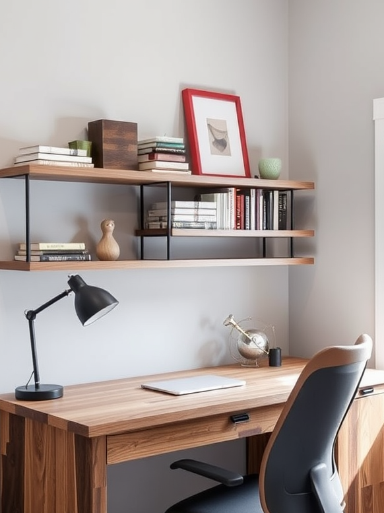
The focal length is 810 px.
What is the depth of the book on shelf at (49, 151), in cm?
280.5
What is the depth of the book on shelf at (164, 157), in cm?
311.5
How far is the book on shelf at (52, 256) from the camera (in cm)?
282.6
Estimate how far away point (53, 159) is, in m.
2.803
